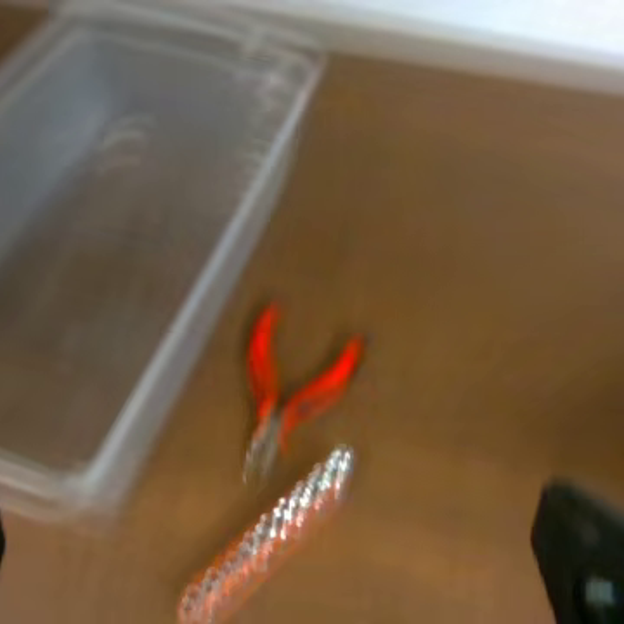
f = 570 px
> Tell me the gap between the fingertips and the pliers at [279, 415].
10.0 inches
